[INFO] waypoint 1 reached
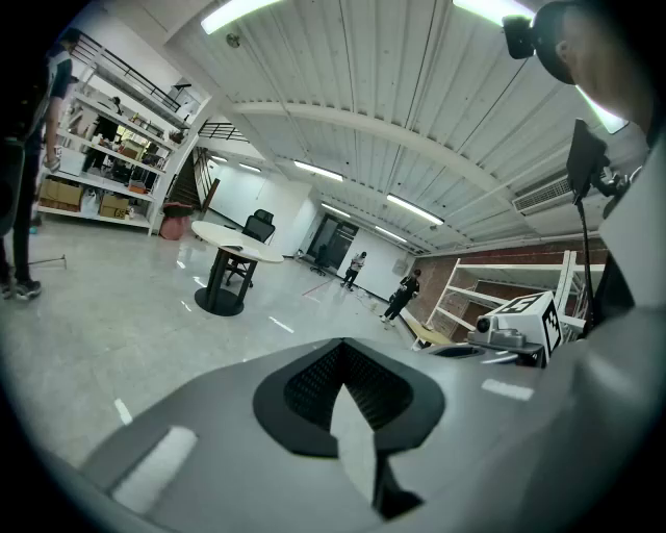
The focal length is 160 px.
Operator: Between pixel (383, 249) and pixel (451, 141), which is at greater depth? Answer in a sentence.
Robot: Comparing how far pixel (383, 249) and pixel (451, 141) are from the camera, the farther is pixel (383, 249).
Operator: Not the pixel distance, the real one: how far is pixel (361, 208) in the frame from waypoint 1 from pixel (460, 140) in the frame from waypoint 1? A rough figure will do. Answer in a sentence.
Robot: The straight-line distance between pixel (361, 208) in the frame from waypoint 1 and pixel (460, 140) in the frame from waypoint 1 is 4.1 m.
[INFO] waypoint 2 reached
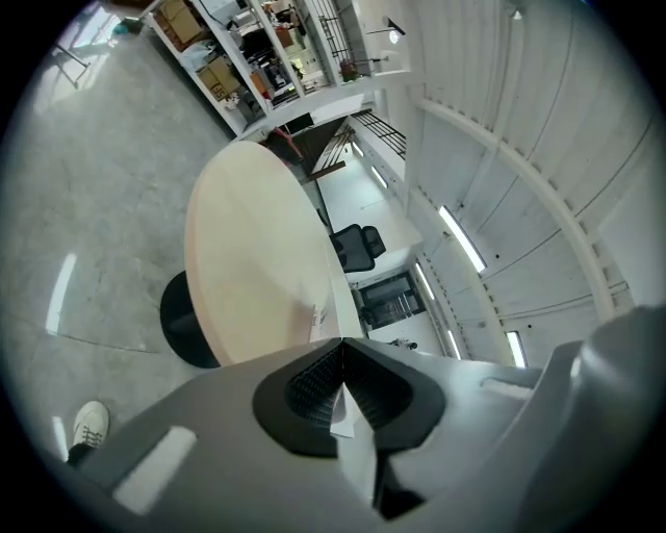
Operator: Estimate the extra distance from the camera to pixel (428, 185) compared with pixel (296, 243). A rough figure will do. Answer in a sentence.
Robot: The extra depth of pixel (428, 185) over pixel (296, 243) is 2.5 m.
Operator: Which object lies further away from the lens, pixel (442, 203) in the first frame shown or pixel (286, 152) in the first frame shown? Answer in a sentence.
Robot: Comparing pixel (442, 203) in the first frame shown with pixel (286, 152) in the first frame shown, the object at greater depth is pixel (286, 152) in the first frame shown.
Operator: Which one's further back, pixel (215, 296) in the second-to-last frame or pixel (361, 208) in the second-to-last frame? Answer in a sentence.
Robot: Seen from the camera, of pixel (215, 296) in the second-to-last frame and pixel (361, 208) in the second-to-last frame the further one is pixel (361, 208) in the second-to-last frame.
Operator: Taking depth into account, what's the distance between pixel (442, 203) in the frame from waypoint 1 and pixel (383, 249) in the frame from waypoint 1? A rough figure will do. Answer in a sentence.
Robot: The 3D distance between pixel (442, 203) in the frame from waypoint 1 and pixel (383, 249) in the frame from waypoint 1 comes to 3.1 m.
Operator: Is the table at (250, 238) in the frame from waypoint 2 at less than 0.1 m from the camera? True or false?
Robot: false
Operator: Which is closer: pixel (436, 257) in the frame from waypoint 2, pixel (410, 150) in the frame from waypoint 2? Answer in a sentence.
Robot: For pixel (436, 257) in the frame from waypoint 2 versus pixel (410, 150) in the frame from waypoint 2, closer to the camera is pixel (410, 150) in the frame from waypoint 2.
